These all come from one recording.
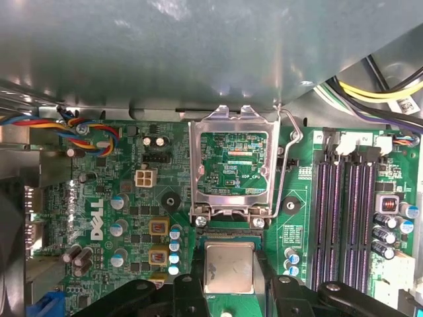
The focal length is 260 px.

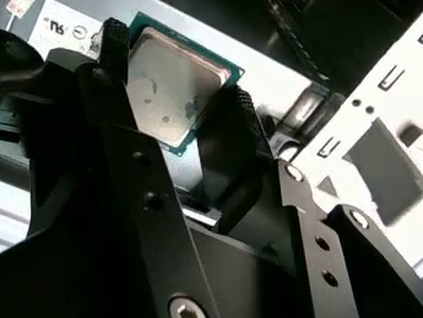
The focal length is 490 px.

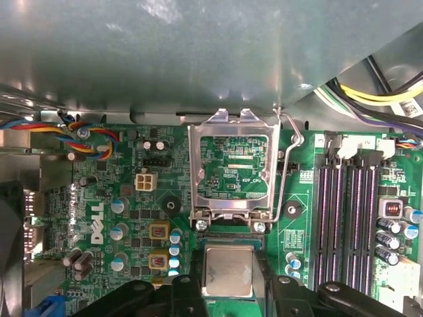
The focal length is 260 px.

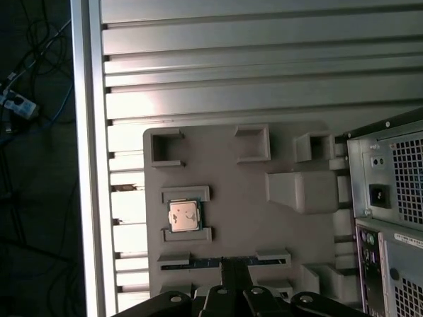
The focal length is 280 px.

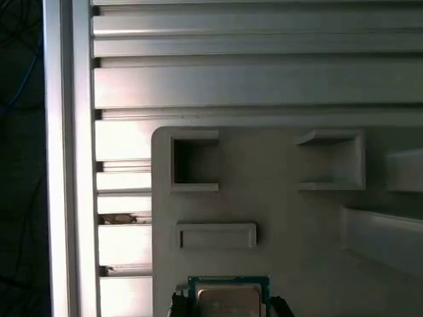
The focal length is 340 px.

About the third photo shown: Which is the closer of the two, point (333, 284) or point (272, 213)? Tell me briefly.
It's point (333, 284).
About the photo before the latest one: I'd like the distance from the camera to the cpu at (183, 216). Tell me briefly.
Approximately 31.2 cm.
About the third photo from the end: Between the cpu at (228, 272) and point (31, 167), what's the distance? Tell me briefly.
Best guess: 12.3 cm.
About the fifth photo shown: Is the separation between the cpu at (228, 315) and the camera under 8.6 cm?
no
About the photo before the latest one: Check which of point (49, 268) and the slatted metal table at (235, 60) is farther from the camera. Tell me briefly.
I'd go with point (49, 268).
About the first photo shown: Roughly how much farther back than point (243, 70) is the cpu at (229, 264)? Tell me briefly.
Around 7.7 cm, I think.
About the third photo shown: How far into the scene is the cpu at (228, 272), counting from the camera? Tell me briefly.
Looks like 15.6 cm.
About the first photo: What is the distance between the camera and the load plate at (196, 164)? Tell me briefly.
I'd estimate 15.4 cm.
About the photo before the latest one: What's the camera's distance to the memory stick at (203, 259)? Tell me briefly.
About 32.1 cm from the camera.
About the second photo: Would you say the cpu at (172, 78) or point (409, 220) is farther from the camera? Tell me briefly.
Probably point (409, 220).
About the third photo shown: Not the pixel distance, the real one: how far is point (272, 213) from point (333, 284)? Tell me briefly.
I'd say 5.5 cm.
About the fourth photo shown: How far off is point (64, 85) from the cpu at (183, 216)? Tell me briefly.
Looks like 112.4 cm.
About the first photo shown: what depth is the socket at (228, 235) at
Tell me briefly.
I'd estimate 15.9 cm.
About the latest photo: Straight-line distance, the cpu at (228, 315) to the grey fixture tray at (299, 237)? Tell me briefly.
About 11.9 cm, straight-line.
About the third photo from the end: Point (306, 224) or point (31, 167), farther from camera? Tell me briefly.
Point (306, 224) is farther.
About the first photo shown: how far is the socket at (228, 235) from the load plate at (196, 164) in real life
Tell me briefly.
They're about 4.7 cm apart.
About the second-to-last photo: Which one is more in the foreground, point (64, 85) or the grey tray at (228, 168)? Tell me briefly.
The grey tray at (228, 168) is nearer the lens.
